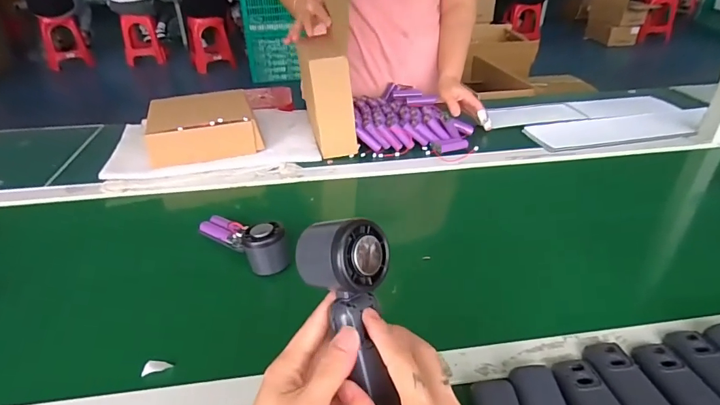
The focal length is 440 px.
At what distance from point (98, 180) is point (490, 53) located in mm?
1514

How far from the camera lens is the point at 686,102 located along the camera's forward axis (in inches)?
43.16

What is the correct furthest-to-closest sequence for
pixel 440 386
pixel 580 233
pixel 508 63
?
pixel 508 63
pixel 580 233
pixel 440 386

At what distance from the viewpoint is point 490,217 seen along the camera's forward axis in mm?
1274

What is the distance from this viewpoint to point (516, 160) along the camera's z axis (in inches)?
32.88

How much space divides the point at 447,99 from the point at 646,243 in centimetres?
61.6

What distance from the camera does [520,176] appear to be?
1206mm

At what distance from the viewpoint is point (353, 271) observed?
0.318 m

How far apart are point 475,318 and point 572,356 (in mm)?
926

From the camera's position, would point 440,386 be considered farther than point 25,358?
No

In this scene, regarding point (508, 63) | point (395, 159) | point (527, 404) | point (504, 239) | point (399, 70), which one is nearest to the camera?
point (527, 404)

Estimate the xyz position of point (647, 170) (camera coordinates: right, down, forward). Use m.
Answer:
(0.669, -0.074, 1.013)

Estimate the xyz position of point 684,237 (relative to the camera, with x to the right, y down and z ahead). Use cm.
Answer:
(73.9, 8.0, 99.2)

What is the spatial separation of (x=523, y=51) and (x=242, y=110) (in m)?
1.302

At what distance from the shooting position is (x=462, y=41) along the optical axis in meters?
1.014

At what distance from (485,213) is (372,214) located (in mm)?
331

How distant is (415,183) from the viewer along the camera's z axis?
1.246 m

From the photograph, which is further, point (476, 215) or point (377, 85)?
point (476, 215)

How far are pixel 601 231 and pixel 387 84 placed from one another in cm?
67.9

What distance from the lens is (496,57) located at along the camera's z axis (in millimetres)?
1745

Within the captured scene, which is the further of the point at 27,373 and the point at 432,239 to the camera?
the point at 432,239

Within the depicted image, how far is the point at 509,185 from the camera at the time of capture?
1.225 metres

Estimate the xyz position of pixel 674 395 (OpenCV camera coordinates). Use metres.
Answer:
(0.295, 0.181, 0.408)
